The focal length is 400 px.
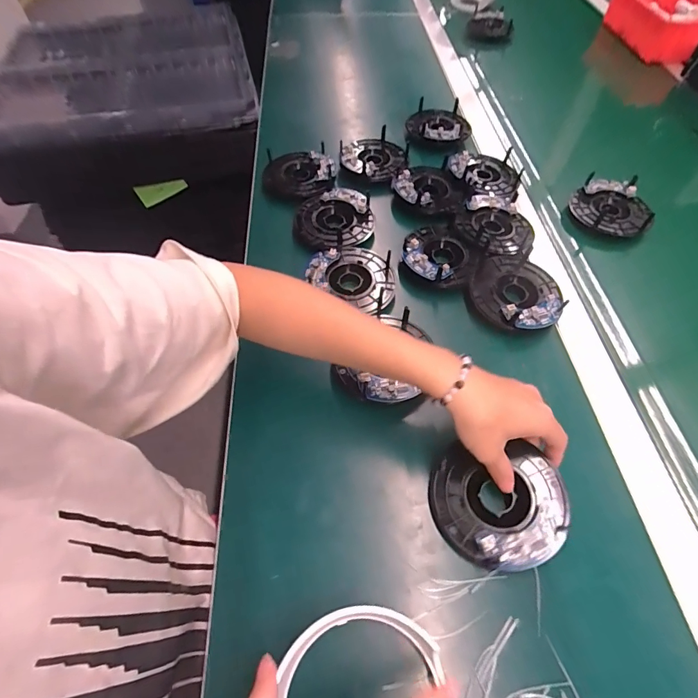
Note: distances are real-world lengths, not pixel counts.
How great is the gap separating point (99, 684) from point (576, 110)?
1.547m

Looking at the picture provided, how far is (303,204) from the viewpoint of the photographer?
0.522 meters

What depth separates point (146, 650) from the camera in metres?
0.240

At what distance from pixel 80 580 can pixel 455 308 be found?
402mm

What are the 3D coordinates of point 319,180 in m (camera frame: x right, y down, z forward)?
(-0.040, -0.232, 0.546)

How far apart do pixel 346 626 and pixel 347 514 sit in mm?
75

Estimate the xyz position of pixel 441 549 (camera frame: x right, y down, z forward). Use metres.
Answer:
(0.073, 0.158, 0.312)

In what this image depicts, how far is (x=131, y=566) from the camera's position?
23.6 centimetres

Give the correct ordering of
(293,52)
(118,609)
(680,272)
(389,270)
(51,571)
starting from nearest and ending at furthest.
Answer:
(51,571) → (118,609) → (389,270) → (293,52) → (680,272)

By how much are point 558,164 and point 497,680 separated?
1.385 meters

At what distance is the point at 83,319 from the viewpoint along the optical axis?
208 mm

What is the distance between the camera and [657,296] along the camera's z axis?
925 mm

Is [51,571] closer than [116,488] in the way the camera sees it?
Yes

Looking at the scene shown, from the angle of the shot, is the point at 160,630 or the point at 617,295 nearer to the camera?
the point at 160,630

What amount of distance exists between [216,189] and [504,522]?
0.855 m

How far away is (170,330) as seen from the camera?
0.832 feet

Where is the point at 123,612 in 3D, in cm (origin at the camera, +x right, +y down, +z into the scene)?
(-12.6, 14.8, 22.2)

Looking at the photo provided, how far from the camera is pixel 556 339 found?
42.8 cm

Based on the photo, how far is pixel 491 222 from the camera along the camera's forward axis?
508 millimetres

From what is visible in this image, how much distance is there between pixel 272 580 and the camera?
0.980ft

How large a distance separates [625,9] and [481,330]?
99.9 centimetres

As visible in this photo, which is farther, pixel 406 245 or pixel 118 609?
pixel 406 245

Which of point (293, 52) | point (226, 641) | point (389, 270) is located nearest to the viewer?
point (226, 641)
